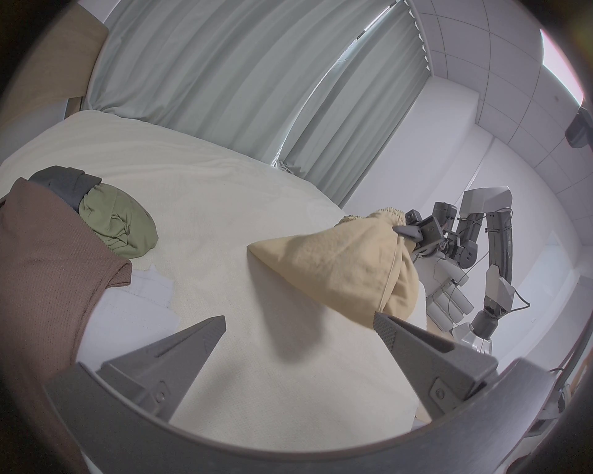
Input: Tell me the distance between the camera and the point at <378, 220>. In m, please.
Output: The z-distance from the camera to the point at <378, 220> is 0.24 m.
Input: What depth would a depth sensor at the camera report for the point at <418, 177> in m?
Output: Relative to the camera, the point at <418, 177> sits at a depth of 1.67 m.
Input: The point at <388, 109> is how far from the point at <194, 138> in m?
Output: Straight-line distance, the point at <194, 138> to the point at <388, 109>: 2.05 m.
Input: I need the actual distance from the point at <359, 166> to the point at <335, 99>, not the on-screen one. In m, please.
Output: The vector from the point at <359, 166> to the point at <335, 99> has a length of 1.00 m.
